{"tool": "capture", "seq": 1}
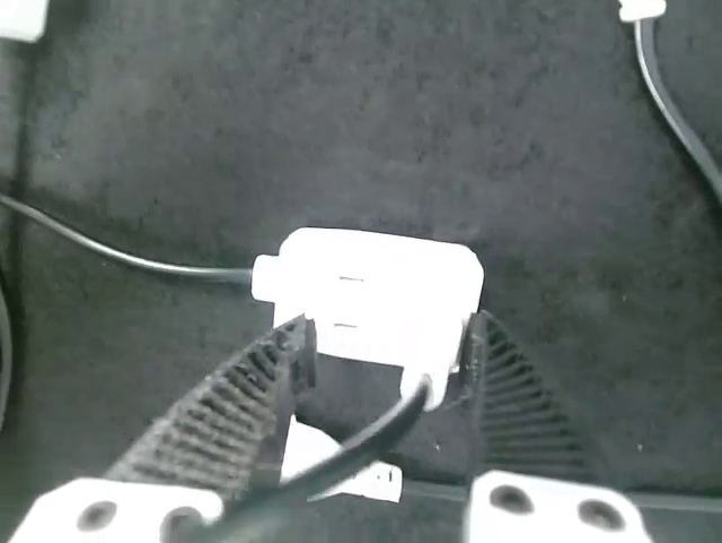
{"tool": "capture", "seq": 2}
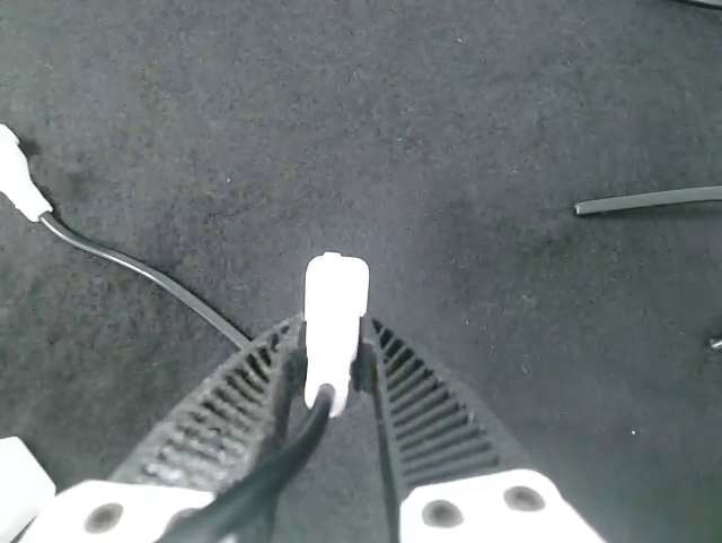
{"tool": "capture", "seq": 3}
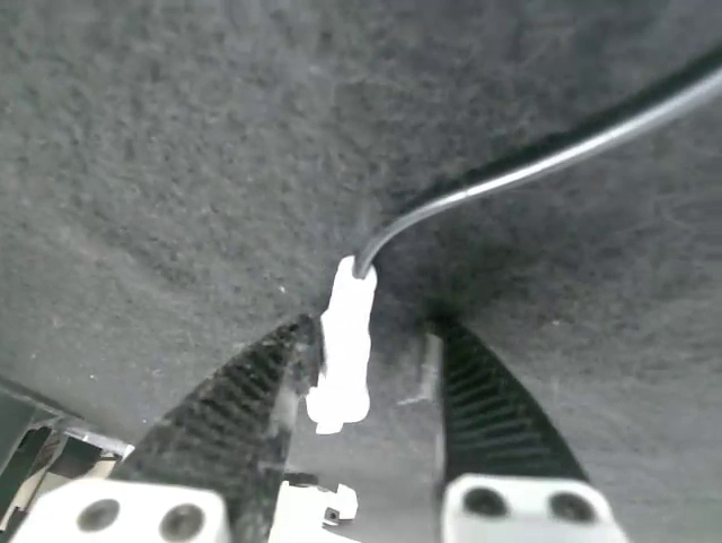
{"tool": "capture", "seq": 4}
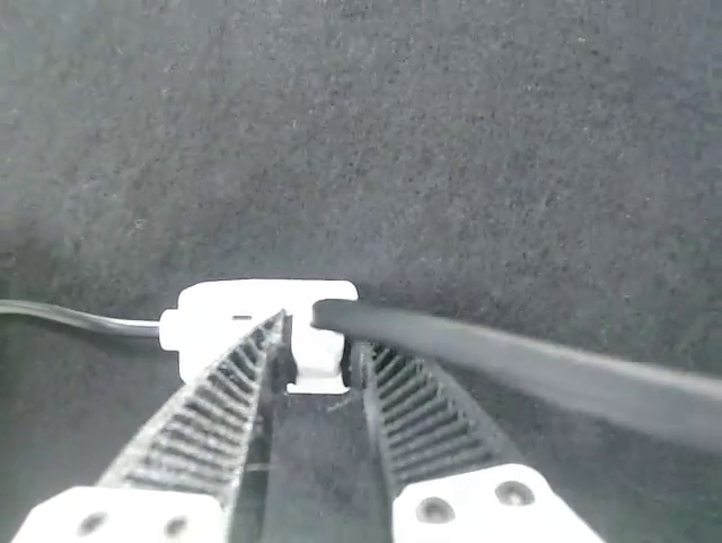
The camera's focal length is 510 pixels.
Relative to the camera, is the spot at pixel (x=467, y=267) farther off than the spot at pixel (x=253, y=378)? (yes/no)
yes
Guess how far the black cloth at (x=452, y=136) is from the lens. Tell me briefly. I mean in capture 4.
Estimated at 148 mm.
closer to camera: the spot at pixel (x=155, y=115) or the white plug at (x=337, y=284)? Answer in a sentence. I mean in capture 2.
I'd say the white plug at (x=337, y=284).
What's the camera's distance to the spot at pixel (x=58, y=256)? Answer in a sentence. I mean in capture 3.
That's 132 mm.
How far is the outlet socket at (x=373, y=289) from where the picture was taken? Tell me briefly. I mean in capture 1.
Roughly 125 mm from the viewpoint.
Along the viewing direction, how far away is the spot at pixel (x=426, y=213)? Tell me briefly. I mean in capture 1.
Estimated at 134 mm.
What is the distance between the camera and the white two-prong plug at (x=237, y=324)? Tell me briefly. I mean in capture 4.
131 mm, roughly.
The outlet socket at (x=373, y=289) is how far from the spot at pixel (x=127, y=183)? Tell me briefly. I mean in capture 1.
74 mm or so.
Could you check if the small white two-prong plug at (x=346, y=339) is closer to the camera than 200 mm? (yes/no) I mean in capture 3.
yes
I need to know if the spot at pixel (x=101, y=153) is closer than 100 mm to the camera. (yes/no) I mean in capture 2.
no
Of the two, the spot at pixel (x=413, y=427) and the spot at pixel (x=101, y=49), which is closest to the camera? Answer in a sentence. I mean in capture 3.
The spot at pixel (x=101, y=49) is in front.
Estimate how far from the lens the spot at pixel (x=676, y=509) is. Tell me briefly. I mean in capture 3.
Depth: 179 mm.
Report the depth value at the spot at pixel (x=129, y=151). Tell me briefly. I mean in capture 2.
About 212 mm.
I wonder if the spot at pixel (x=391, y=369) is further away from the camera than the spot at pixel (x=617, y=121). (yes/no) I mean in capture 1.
yes
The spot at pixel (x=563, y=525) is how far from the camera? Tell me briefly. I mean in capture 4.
About 73 mm.
